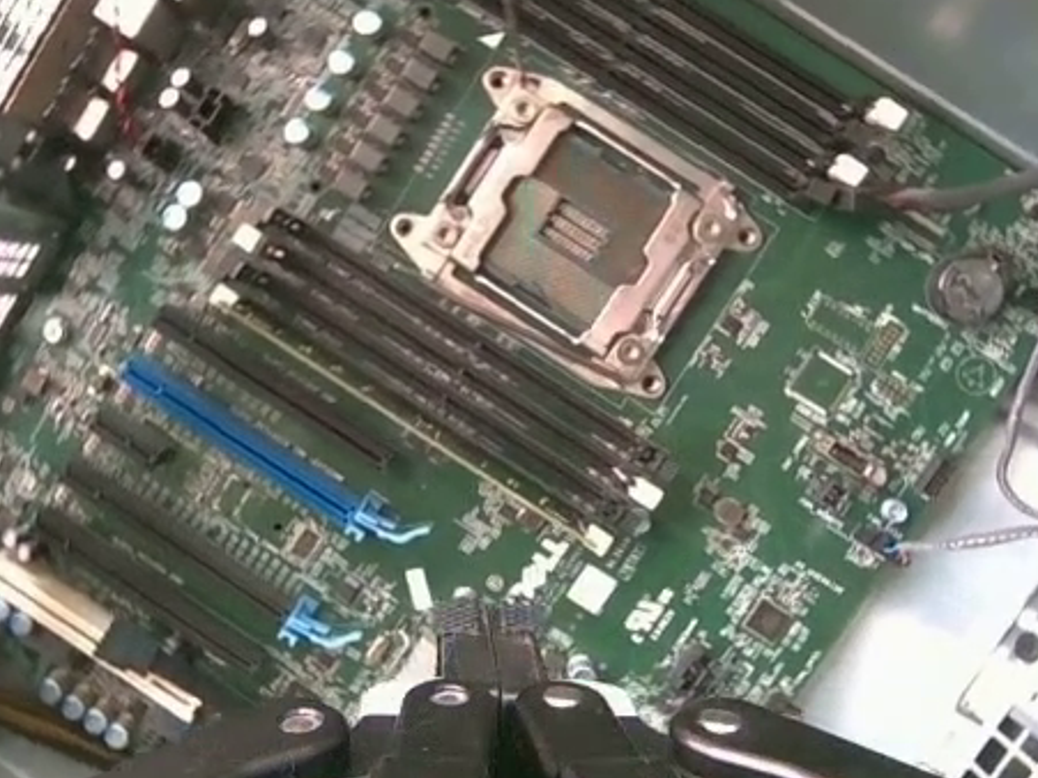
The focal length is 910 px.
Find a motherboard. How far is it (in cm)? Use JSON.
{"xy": [475, 284], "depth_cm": 29.3}
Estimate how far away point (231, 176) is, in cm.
29.9
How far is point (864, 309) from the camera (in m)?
0.286
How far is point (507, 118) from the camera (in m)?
0.286
